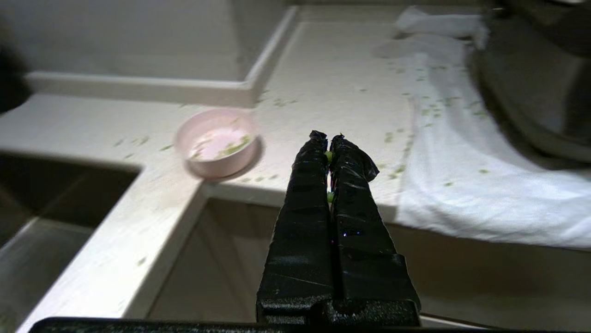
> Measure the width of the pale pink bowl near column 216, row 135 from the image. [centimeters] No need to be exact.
My estimate is 11cm.
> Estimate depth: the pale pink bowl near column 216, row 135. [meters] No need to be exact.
The depth is 0.48m.
